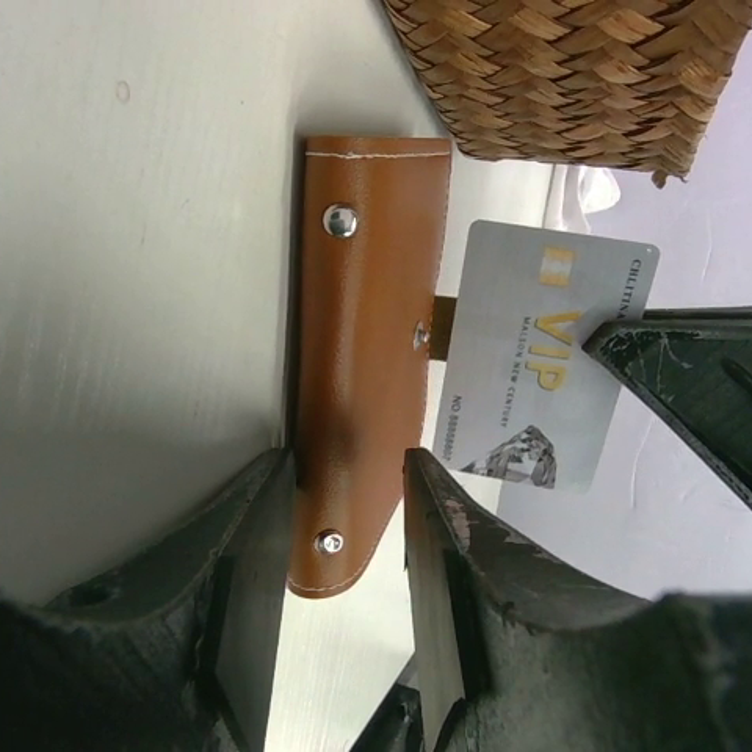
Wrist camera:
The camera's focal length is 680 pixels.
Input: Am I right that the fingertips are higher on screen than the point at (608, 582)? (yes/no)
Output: yes
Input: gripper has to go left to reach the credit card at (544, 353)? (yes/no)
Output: no
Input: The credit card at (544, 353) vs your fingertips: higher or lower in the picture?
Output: higher
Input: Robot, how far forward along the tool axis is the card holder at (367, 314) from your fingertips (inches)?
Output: 0.8 inches
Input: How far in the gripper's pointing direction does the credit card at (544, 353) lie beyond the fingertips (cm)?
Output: 5.7 centimetres
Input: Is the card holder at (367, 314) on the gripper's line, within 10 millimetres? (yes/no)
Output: no
